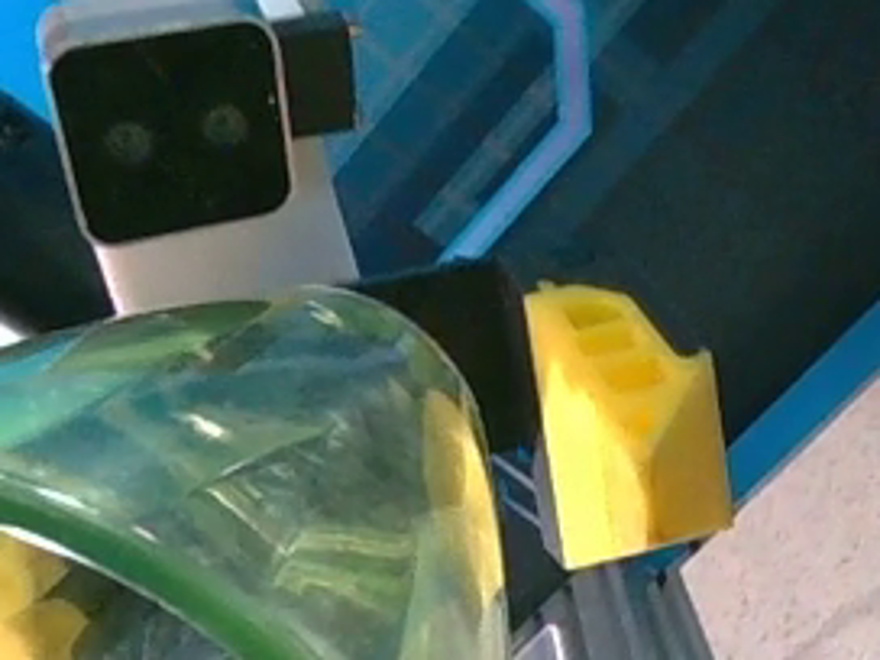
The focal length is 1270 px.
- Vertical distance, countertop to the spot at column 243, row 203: 36.8 cm
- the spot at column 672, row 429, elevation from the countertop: 29.7 cm
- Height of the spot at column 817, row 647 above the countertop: 0.0 cm
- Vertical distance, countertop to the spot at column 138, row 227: 38.1 cm
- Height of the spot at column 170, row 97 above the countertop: 39.1 cm
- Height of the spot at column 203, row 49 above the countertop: 39.1 cm
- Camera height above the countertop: 39.0 cm
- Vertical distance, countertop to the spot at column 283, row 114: 37.2 cm
